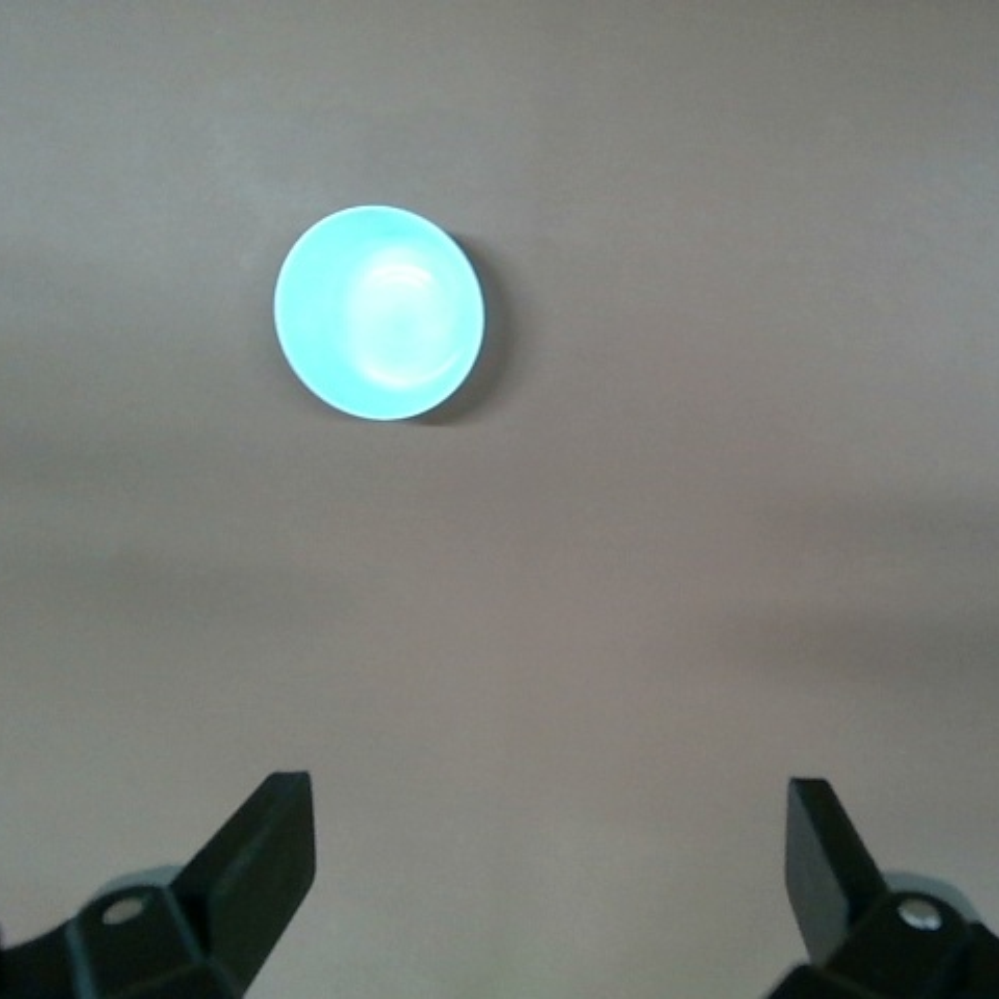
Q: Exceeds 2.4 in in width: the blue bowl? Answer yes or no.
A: Yes
